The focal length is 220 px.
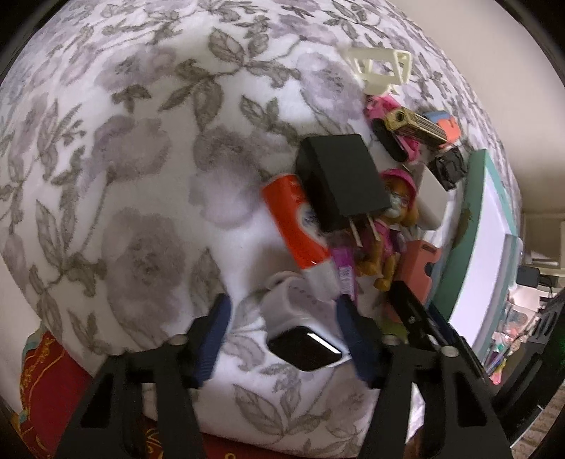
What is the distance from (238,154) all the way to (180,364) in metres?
0.12

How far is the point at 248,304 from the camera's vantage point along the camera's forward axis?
13.1cm

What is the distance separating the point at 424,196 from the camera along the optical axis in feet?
0.46

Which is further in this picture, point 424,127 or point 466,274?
point 466,274

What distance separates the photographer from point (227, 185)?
0.410 feet

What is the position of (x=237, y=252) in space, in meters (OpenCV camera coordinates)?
(-0.026, 0.006, 0.128)

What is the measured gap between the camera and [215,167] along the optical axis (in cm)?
12.2

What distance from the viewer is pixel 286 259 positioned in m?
0.14

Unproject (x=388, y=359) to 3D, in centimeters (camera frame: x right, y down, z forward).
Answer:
(3.9, 4.3, 6.4)

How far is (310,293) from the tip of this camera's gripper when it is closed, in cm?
2.0

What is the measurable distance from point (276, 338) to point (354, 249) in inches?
3.14

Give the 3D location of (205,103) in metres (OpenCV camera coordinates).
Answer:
(-0.051, -0.093, 0.117)

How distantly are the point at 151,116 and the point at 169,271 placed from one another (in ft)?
0.34

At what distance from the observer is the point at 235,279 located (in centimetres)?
12.9

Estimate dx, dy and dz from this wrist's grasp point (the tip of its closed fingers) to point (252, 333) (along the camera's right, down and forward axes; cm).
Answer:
(-1.9, 2.4, 0.2)

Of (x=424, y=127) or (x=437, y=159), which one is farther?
(x=437, y=159)

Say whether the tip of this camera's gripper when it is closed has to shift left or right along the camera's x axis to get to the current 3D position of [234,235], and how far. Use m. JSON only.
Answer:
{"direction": "left", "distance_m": 0.028}

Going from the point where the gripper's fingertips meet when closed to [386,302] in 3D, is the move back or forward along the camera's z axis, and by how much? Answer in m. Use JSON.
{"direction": "forward", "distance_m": 0.028}

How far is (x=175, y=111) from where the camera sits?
11.2cm

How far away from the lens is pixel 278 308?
10.5cm

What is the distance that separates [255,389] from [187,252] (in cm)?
10.9

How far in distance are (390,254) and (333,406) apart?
0.14 meters

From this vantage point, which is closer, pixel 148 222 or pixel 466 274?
pixel 148 222

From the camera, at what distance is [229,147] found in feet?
0.41

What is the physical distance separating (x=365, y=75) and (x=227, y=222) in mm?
180
